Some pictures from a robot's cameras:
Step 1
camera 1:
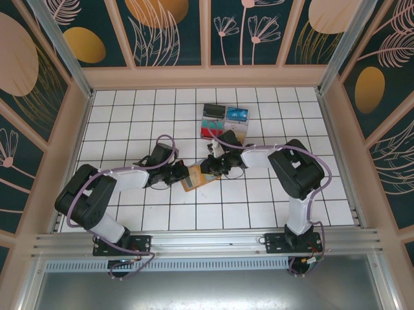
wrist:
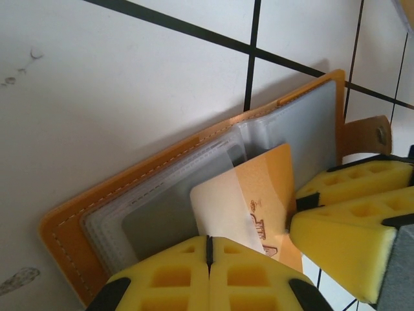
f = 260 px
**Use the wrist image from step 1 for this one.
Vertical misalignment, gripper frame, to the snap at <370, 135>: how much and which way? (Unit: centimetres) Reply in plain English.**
Relative to where the jaws point in the wrist view, the snap at <370, 135> is 1.6 centimeters up.

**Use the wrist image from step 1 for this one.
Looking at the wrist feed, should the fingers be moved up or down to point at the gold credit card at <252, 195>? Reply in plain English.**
In the wrist camera image, pointing straight at the gold credit card at <252, 195> requires the gripper to move up.

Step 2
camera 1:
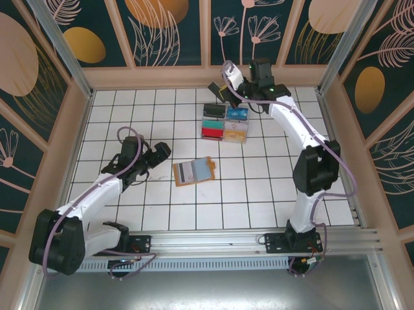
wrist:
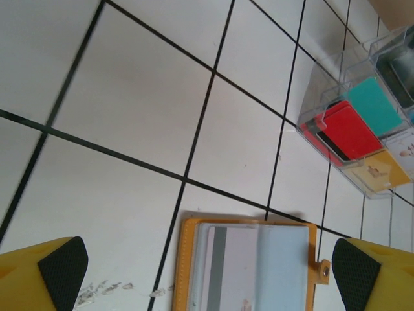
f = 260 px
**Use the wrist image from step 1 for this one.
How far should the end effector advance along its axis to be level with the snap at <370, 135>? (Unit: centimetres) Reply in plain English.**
The along-axis distance from the fingertips to the snap at <370, 135> works out to 7.5 centimeters.

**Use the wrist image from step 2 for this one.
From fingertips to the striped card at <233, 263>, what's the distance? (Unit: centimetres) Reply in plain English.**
Distance from the fingertips to the striped card at <233, 263>: 12.9 centimeters.

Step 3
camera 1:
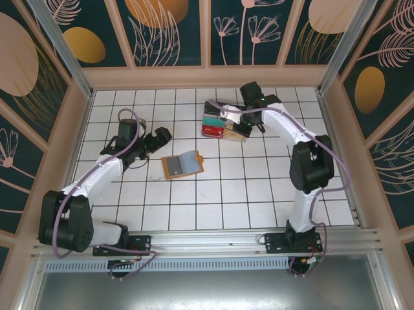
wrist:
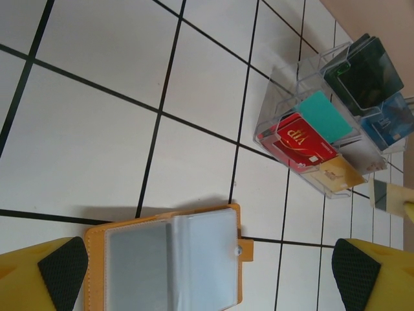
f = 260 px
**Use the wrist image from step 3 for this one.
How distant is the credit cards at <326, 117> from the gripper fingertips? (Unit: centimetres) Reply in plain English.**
The Euclidean distance from the gripper fingertips to the credit cards at <326, 117> is 24.9 centimeters.

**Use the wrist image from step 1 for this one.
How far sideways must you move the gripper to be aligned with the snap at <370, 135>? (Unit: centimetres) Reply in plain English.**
To be in line with the snap at <370, 135>, the fingertips should slide 9.8 centimeters to the right.

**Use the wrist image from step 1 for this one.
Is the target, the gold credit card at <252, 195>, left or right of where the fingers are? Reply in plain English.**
Horizontally, the gold credit card at <252, 195> is offset from the gripper to the right.

